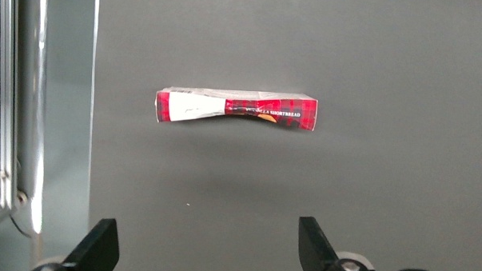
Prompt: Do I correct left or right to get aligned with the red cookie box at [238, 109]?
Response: right

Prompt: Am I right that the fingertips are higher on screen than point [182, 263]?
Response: yes

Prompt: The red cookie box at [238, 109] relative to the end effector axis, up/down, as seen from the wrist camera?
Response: up by 2.7 cm

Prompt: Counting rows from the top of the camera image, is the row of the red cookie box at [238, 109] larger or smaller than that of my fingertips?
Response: smaller

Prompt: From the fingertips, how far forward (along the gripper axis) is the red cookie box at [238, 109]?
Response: 24.6 cm

